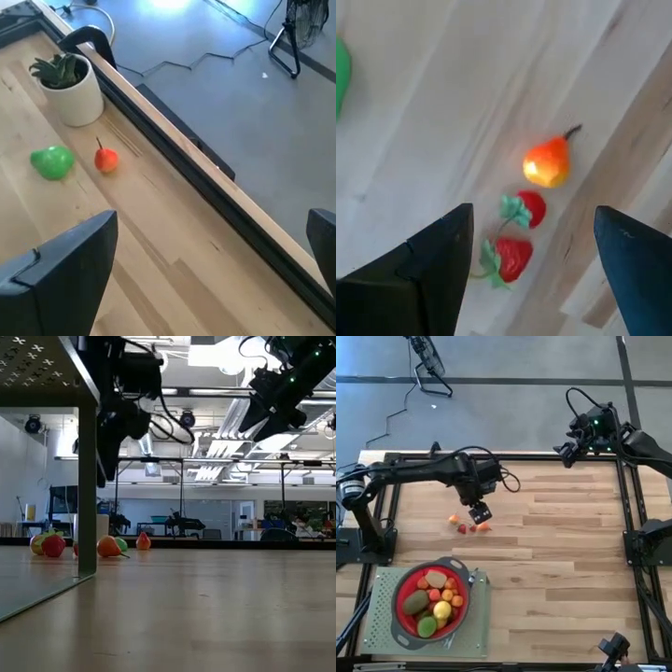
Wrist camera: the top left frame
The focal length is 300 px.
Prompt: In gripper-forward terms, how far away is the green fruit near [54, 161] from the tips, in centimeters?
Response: 28.1 cm.

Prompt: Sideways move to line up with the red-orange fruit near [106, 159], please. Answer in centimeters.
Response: Left: 11.9 cm.

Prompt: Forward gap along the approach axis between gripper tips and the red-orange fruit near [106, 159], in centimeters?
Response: 27.7 cm.

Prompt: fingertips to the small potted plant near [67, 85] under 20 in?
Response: Yes.

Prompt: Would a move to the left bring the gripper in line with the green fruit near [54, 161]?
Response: Yes.

